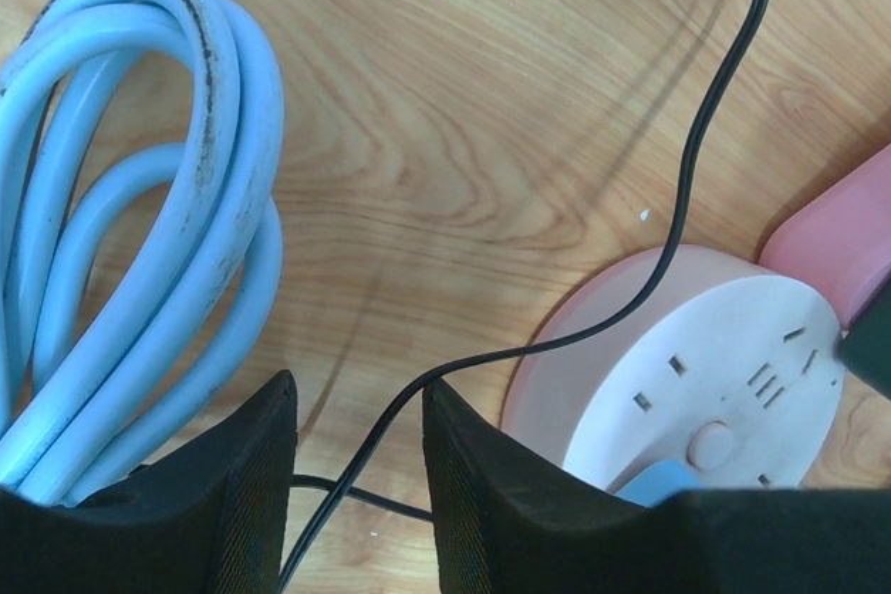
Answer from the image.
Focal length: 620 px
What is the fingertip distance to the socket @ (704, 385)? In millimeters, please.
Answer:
92 mm
